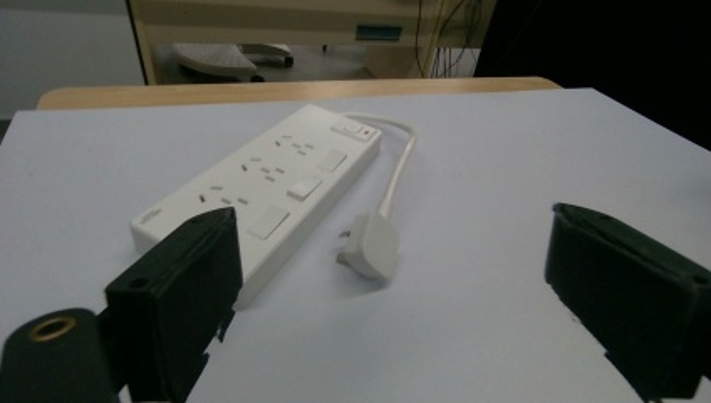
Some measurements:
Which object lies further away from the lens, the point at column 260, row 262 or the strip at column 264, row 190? the strip at column 264, row 190
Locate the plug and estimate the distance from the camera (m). column 371, row 245, 0.228 m
